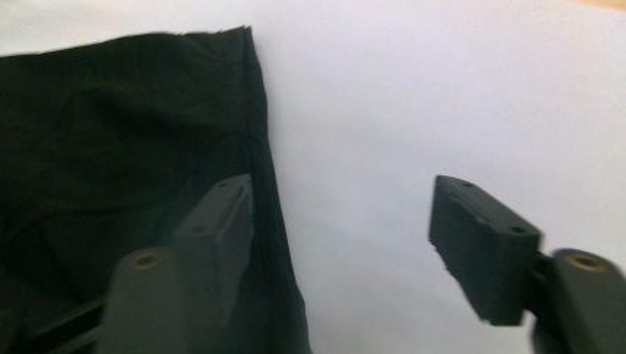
depth reading for pixel (x=383, y=219): 161 mm
pixel (x=597, y=89) depth estimate: 210 mm
farther from camera (pixel (x=452, y=105) vs pixel (x=620, y=211)): pixel (x=452, y=105)
estimated depth of pixel (x=293, y=126): 196 mm
Euclidean distance pixel (x=293, y=126) to pixel (x=510, y=232): 145 mm
closer to camera (pixel (x=510, y=232) vs pixel (x=347, y=83)): pixel (x=510, y=232)
